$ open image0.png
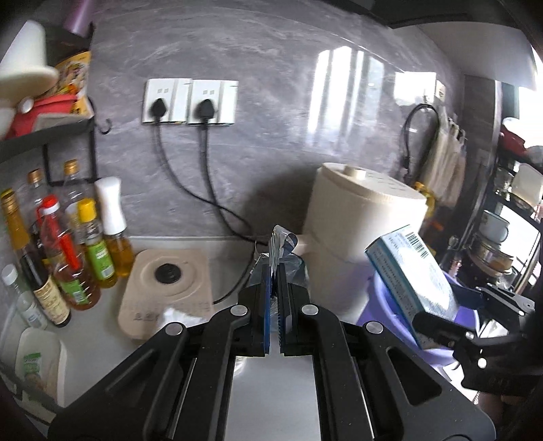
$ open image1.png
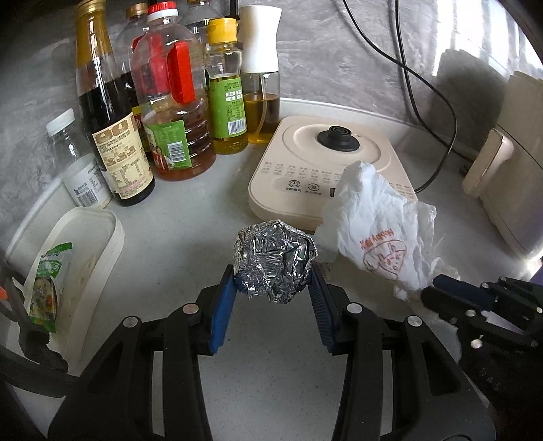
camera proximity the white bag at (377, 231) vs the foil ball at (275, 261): The foil ball.
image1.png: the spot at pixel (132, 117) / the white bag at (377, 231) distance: 24cm.
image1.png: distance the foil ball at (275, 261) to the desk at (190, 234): 11cm.
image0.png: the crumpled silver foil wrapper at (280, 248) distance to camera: 13cm.
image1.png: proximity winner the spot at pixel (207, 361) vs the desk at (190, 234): The spot at pixel (207, 361).
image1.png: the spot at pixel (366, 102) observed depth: 28cm.
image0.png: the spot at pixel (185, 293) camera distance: 34cm.
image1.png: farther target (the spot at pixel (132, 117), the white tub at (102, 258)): The spot at pixel (132, 117).
